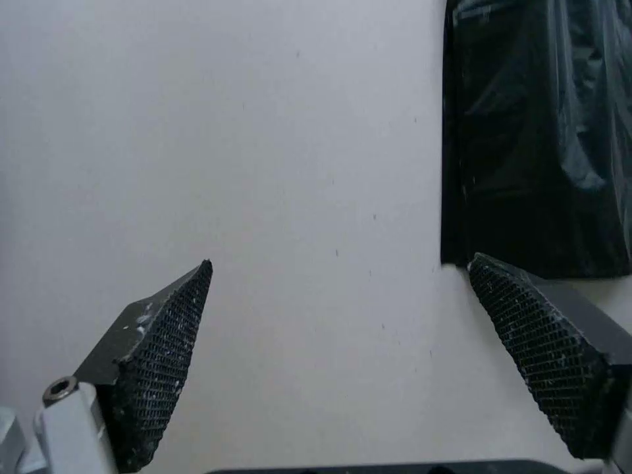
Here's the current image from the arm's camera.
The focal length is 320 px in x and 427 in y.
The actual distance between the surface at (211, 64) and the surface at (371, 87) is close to 244 millimetres.
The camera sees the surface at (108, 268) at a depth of 533 millimetres.
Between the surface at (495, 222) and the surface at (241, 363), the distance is 418 millimetres.
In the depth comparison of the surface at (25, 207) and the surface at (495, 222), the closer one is the surface at (495, 222).
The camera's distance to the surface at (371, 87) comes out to 479 millimetres.
